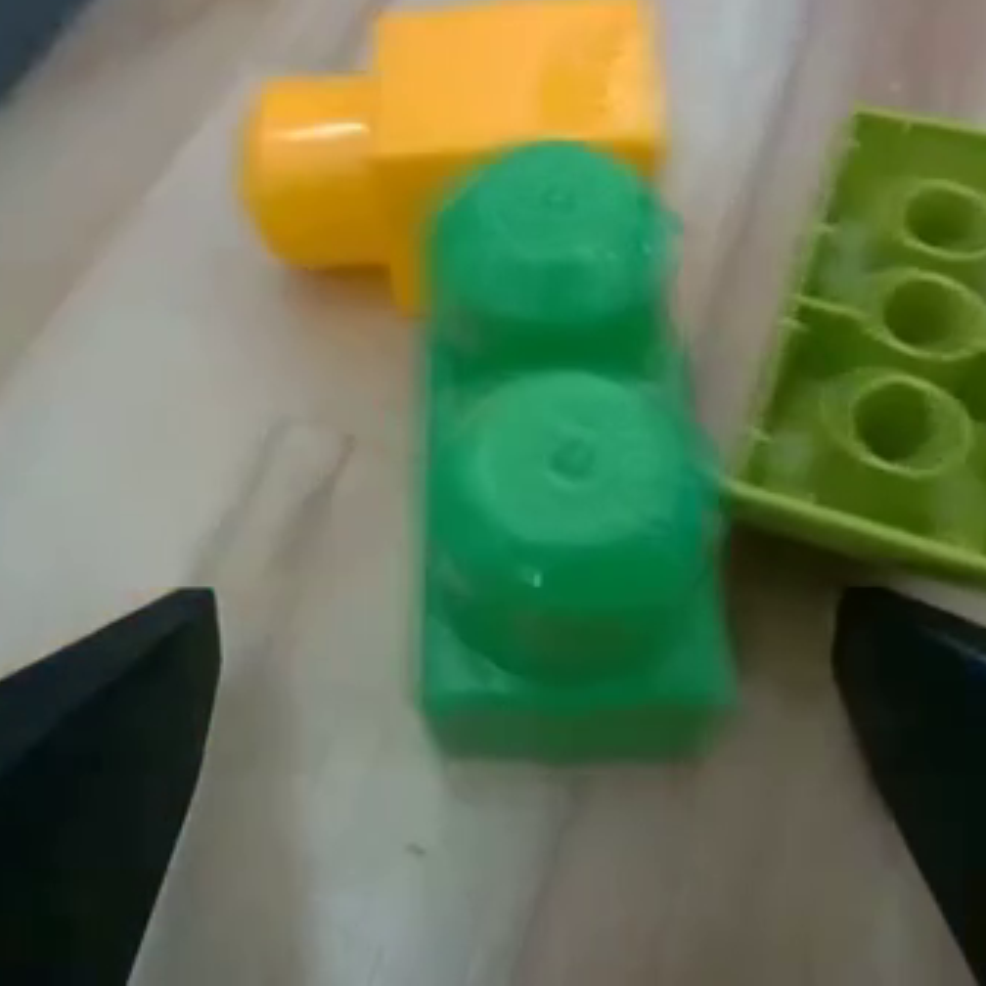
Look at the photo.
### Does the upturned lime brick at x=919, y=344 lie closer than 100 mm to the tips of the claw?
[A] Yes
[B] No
[A] Yes

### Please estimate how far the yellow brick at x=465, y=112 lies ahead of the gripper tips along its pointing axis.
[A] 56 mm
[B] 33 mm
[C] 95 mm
[B] 33 mm

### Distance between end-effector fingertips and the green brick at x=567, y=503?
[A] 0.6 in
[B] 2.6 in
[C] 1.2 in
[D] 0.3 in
[C] 1.2 in

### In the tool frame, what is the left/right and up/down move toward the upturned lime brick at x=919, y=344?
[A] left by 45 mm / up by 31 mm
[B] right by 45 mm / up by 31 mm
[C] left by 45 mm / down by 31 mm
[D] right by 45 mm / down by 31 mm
[B] right by 45 mm / up by 31 mm

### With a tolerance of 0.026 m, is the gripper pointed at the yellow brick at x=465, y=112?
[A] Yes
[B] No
[B] No

